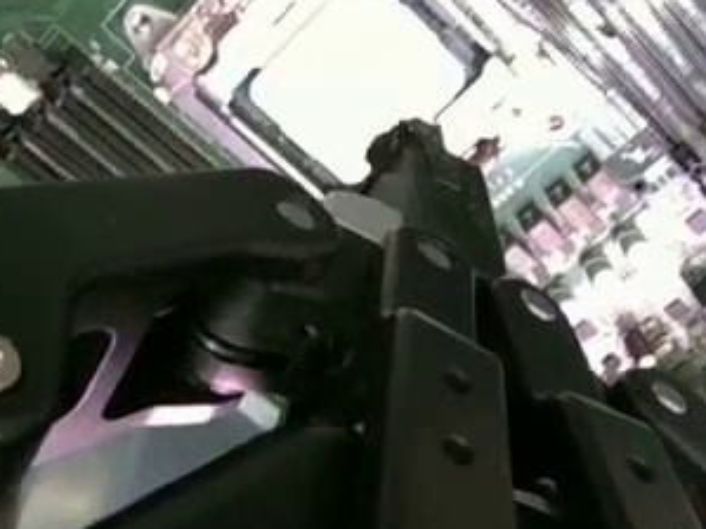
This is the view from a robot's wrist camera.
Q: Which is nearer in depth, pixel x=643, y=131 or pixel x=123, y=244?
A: pixel x=123, y=244
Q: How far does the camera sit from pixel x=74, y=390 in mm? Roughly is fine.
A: 98
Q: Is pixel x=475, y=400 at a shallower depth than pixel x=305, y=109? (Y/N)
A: Y
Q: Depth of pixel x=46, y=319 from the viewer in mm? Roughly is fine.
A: 82
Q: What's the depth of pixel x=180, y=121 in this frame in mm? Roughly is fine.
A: 246
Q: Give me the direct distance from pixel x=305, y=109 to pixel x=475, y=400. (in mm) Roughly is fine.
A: 154
